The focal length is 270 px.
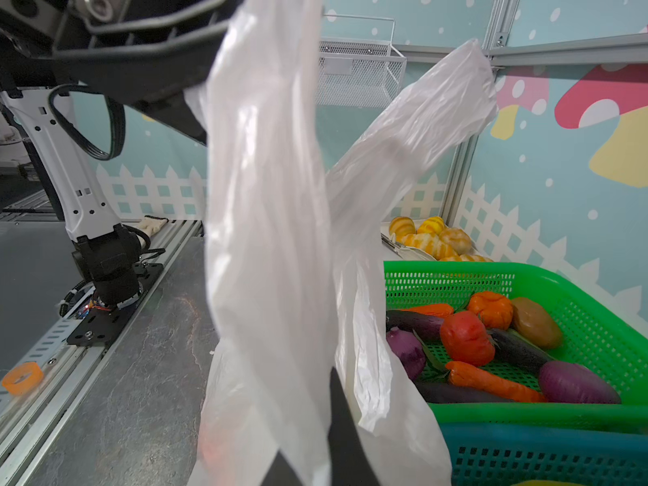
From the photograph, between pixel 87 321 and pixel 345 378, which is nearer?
pixel 345 378

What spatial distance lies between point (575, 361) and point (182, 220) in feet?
2.962

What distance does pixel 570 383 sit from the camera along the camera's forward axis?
334 mm

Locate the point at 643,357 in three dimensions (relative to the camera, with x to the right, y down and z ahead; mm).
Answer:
(404, 135, 354)

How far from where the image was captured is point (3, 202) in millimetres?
814

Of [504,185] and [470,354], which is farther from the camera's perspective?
[504,185]

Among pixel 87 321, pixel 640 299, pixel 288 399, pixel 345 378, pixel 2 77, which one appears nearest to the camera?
pixel 288 399

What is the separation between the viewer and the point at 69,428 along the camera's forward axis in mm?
347

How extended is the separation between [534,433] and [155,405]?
17.41 inches

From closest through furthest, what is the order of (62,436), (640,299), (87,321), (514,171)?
(62,436) < (640,299) < (87,321) < (514,171)

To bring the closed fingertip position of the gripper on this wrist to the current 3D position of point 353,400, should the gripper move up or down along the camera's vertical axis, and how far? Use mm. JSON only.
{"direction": "down", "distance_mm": 34}

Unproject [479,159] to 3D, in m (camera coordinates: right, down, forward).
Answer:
(0.396, -0.200, 0.688)

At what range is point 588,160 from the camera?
17.08 inches

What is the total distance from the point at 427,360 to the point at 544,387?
0.146 meters

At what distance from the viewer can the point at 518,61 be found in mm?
531

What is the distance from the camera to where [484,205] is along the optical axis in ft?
2.208

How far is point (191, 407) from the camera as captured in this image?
1.228 feet

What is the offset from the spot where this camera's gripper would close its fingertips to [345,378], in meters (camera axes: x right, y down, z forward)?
(0.014, 0.026, 0.063)

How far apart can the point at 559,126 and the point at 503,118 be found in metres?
0.148

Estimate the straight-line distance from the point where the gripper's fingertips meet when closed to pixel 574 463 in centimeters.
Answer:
32.8

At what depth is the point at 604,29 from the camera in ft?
1.327

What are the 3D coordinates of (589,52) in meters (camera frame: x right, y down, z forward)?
(0.393, -0.264, 0.395)

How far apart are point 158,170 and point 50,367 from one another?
0.467 m

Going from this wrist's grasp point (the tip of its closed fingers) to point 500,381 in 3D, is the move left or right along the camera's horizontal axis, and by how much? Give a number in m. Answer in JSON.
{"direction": "right", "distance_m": 0.237}

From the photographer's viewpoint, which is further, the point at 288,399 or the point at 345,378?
the point at 345,378

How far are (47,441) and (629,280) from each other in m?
0.782

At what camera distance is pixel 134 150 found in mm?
680
